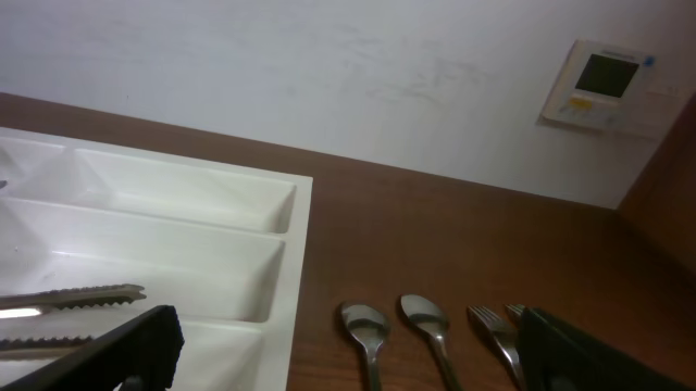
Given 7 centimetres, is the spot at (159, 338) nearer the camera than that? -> no
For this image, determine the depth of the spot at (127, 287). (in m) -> 0.290 metres
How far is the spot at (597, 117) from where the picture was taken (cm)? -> 58.5 centimetres
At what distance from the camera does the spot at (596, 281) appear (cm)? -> 45.1 centimetres
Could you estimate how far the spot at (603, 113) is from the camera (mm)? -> 582 millimetres
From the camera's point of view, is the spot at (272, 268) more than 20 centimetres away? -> yes
